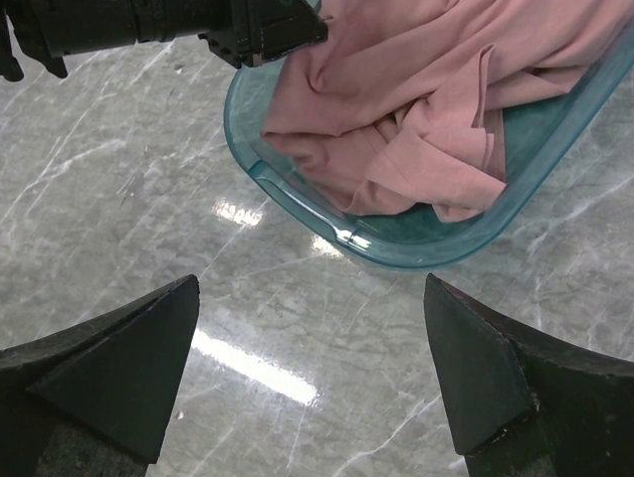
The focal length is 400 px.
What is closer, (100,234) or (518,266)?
(518,266)

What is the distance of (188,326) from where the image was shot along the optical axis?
0.459ft

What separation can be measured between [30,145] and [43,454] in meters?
0.588

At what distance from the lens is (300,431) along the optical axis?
335mm

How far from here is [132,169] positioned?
1.511 feet

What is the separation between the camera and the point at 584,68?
1.024ft

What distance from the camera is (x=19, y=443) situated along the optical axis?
0.215ft

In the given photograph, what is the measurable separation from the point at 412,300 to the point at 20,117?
0.580 metres

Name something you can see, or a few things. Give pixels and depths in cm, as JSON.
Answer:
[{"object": "tub", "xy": [416, 250], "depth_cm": 26.0}, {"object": "t-shirts", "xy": [416, 99], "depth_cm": 33.0}]

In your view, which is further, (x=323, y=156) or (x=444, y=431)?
(x=323, y=156)

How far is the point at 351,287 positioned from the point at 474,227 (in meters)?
0.127

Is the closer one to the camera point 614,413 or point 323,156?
point 614,413

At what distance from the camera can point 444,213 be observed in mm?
293

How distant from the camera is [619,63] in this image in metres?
0.269

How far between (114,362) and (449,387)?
92mm

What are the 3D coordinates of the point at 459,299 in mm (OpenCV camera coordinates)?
(42, 18, 115)

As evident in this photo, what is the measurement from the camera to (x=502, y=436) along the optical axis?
0.272 ft

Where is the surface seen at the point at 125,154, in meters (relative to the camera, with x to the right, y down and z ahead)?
(-0.228, -0.100, 0.470)
